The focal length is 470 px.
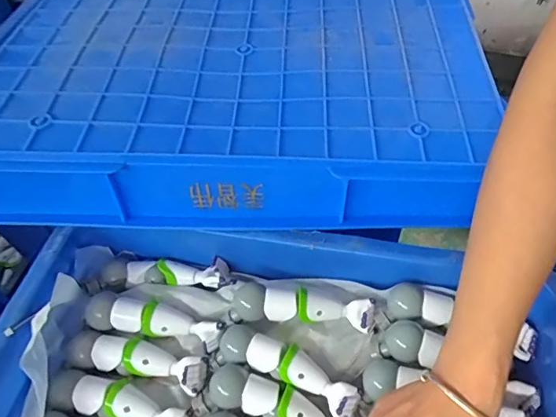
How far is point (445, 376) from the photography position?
31.7cm

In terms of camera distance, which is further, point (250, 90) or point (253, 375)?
point (250, 90)

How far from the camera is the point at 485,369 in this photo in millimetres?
300

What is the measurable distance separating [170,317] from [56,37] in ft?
1.097

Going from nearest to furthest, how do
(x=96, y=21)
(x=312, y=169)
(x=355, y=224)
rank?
1. (x=312, y=169)
2. (x=355, y=224)
3. (x=96, y=21)

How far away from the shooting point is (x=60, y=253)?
461 mm

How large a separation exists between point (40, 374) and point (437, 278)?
0.360 meters

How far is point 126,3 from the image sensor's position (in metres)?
0.576

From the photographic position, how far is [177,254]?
51.0 centimetres

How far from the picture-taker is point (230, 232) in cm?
45.5

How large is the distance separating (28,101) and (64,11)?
0.172 m

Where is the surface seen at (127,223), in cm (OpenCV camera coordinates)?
(-14.2, 1.4, 46.1)

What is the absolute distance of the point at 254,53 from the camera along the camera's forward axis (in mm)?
505

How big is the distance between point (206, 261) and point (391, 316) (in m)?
0.201

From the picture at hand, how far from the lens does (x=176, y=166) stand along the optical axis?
418 mm

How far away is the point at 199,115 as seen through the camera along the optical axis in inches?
17.66

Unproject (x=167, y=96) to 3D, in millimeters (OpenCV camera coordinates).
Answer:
(-106, -109, 462)

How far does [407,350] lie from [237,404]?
15.7cm

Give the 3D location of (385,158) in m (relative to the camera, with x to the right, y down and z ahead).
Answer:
(0.096, -0.045, 0.407)

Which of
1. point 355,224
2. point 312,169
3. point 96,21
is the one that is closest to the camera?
point 312,169

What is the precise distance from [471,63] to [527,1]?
1.129 meters
